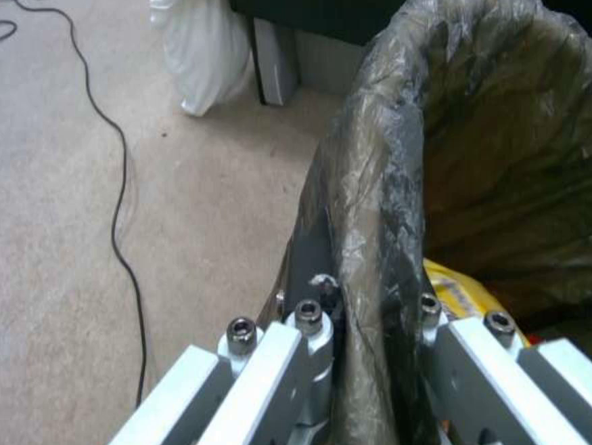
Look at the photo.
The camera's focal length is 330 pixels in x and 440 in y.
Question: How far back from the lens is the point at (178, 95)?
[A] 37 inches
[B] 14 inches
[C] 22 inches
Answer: A

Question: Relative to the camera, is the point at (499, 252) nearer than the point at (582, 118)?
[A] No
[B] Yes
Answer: A

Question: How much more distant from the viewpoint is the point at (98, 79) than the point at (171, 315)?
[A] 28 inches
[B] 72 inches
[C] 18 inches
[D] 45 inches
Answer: C

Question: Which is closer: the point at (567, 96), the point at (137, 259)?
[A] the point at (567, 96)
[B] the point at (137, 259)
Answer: A

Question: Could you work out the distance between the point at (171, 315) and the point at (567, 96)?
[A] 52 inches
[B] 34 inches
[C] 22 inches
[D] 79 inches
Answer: C

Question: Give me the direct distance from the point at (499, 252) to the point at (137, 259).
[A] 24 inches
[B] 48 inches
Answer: A

